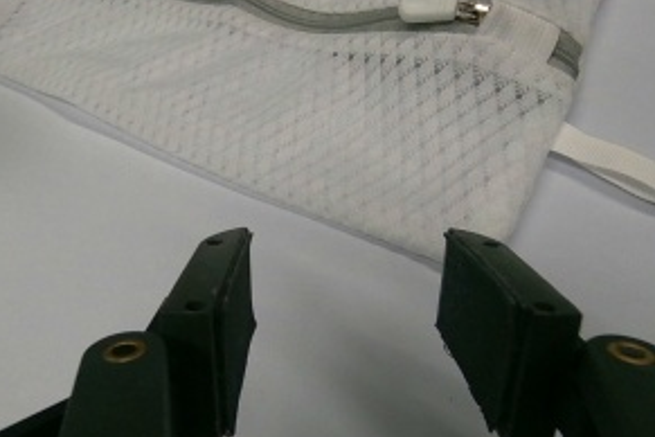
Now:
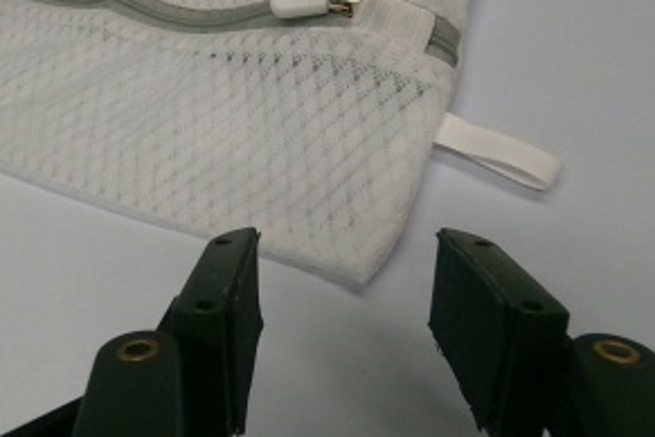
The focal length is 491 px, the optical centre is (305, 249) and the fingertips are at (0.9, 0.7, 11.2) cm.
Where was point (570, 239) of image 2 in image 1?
out of view
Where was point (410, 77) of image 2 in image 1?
[531, 86]
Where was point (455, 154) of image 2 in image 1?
[571, 163]
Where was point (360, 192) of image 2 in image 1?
[476, 190]
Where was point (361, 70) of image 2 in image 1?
[482, 76]
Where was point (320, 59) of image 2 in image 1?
[442, 63]
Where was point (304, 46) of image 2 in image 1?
[428, 50]
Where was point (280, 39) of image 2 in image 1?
[403, 42]
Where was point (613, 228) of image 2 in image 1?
out of view
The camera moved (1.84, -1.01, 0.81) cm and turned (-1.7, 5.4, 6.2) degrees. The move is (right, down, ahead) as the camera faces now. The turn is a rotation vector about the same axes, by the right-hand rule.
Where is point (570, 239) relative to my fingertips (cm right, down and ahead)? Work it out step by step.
Match in image 1: out of view, so can't triangulate
Depth by eye ≈ 12.9 cm
Right of the camera = (x − centre x) × depth / focal length = (570 − 305) × 12.9 / 491 = 7.0 cm
Down from the camera = (y − centre y) × depth / focal length = (239 − 249) × 12.9 / 491 = -0.3 cm
Offset = (right, down, depth) − fingertips = (7.0, -0.3, 12.9) − (0.9, 0.7, 11.2) = (6.1, -1.0, 1.7) cm
Between the fingers? no
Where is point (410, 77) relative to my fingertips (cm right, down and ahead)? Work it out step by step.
Match in image 1: (531, 86)
Lens distortion: small
Corrected for the turn = (531, 86) rotated by (1.7, -5.4, -6.2) degrees = (460, 55)
Shift in x = 460 − 410 = 50 px
Pixels from centre = 460 − 305 = 155 px
Depth = (focal length × move right − pixels from centre × move ahead) / shift = (491 × 1.84 − 155 × 0.81) / 50 = (903.44 − 125.55) / 50 = 777.89 / 50 = 15.6 cm
Right of the camera = (x − centre x) × depth / focal length = (410 − 305) × 15.6 / 491 = 3.3 cm
Down from the camera = (y − centre y) × depth / focal length = (77 − 249) × 15.6 / 491 = -5.5 cm
Offset = (right, down, depth) − fingertips = (3.3, -5.5, 15.6) − (0.9, 0.7, 11.2) = (2.4, -6.2, 4.4) cm
Between the fingers? no
